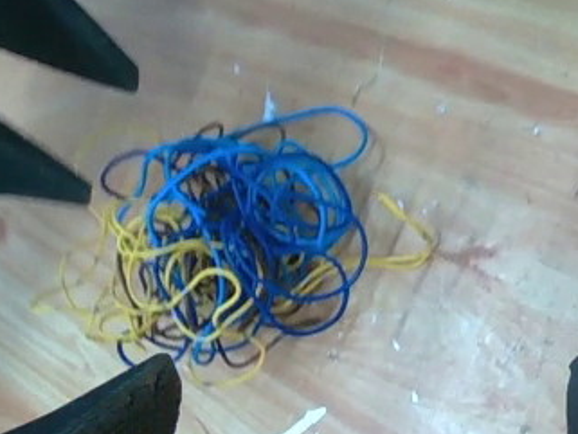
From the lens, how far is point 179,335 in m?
0.35

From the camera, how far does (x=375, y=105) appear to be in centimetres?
31.8

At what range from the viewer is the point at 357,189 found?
0.32 m

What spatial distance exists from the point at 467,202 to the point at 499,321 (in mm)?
47

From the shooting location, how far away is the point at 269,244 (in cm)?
31.1

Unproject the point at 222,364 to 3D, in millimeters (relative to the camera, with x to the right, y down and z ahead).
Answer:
(-27, 63, 335)

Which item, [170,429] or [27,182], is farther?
[27,182]

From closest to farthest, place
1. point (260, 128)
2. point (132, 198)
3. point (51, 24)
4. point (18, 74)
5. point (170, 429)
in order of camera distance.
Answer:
point (170, 429)
point (51, 24)
point (260, 128)
point (132, 198)
point (18, 74)

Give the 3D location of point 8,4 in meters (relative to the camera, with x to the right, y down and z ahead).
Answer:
(-0.099, -0.076, 0.303)

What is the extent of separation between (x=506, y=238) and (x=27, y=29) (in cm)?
19.5

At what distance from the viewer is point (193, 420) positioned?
0.34m

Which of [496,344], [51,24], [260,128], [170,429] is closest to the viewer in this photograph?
[170,429]

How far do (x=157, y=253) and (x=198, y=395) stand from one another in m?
0.06

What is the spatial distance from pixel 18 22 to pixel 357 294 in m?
0.16

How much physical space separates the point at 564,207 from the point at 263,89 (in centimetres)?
14.7

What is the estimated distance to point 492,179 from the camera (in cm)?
28.4

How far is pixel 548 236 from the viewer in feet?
0.88

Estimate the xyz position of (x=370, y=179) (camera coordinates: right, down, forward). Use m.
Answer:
(0.033, -0.015, 0.312)

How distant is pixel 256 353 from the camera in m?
0.33

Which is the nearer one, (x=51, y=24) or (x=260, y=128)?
(x=51, y=24)

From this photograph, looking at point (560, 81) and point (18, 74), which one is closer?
point (560, 81)

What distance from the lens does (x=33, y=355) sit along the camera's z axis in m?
0.40

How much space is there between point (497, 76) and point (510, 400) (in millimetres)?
122
